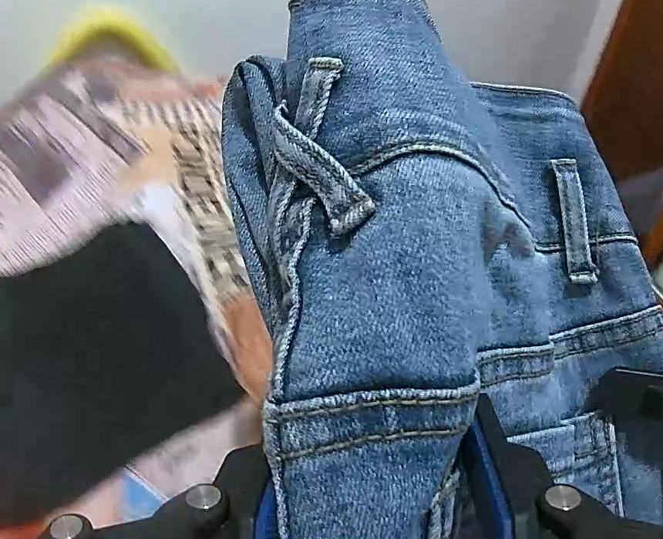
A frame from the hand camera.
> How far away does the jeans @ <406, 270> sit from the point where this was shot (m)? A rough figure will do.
About 0.10 meters from the camera.
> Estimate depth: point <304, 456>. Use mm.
Approximately 86 millimeters.
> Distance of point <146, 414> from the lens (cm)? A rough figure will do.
Maybe 32 centimeters.
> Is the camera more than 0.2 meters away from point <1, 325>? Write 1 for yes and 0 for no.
1
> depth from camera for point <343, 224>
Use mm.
103 millimeters, roughly.
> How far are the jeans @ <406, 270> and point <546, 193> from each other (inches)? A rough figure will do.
Roughly 3 inches.
